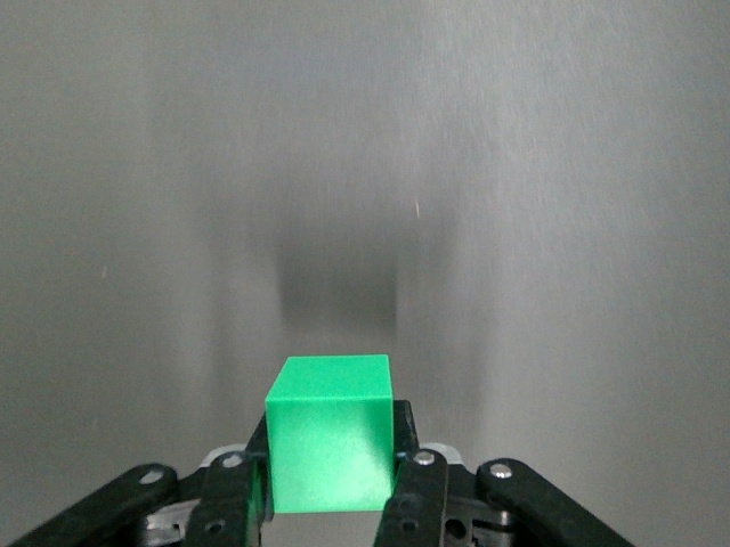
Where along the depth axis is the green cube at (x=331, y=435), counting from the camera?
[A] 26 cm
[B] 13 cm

[B] 13 cm

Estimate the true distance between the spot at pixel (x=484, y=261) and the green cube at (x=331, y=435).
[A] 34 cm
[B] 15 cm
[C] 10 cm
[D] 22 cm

[C] 10 cm

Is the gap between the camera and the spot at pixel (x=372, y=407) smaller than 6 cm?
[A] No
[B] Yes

[A] No

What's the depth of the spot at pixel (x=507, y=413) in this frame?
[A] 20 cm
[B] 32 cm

[A] 20 cm

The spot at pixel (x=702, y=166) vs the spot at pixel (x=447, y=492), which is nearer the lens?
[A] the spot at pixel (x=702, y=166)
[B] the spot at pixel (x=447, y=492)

[B] the spot at pixel (x=447, y=492)

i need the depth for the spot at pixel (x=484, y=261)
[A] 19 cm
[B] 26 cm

[A] 19 cm

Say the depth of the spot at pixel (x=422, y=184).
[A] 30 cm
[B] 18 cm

[B] 18 cm

